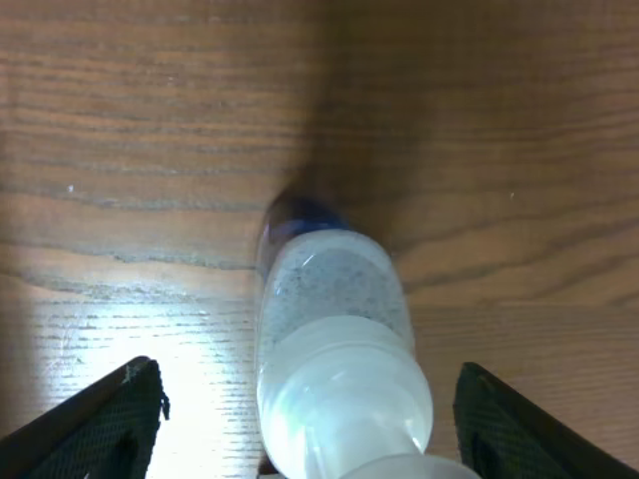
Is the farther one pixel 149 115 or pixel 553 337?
pixel 553 337

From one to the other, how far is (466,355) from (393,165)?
0.115 metres

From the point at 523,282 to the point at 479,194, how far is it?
0.187 feet

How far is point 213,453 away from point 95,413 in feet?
0.623

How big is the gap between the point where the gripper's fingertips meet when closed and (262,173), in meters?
0.134

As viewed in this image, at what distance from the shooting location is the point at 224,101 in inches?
7.85

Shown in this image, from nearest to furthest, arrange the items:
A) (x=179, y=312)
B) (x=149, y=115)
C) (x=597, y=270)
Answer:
(x=149, y=115)
(x=179, y=312)
(x=597, y=270)

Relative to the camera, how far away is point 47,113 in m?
0.189

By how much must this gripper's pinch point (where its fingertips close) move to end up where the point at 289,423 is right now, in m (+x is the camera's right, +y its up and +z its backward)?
(-0.003, -0.009, -0.006)

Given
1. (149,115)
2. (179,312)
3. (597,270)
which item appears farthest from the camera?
(597,270)

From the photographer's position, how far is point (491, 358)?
248 mm

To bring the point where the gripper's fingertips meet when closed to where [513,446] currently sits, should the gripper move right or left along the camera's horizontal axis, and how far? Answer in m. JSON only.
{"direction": "right", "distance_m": 0.035}

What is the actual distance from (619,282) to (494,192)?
0.096 meters

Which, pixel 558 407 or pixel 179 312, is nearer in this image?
pixel 179 312

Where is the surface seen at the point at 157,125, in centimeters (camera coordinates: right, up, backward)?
(-7.5, 5.3, -19.7)

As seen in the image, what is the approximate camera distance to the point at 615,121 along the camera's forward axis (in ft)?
0.755

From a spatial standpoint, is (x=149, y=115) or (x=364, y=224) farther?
(x=364, y=224)

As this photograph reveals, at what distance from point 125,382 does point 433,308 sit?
0.607 ft

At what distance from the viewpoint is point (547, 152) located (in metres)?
0.228

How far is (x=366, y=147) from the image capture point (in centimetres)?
21.4

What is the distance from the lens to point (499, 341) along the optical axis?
24.7 cm

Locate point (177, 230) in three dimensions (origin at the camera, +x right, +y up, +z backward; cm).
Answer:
(-6.9, 0.4, -20.8)

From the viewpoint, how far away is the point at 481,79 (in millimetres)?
215

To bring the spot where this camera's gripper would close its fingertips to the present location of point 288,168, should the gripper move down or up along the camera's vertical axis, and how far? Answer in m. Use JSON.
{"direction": "up", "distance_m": 0.069}

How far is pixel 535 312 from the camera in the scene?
0.808 feet

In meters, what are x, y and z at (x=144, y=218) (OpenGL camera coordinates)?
(-0.084, 0.010, -0.205)

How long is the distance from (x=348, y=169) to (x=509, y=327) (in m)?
0.129
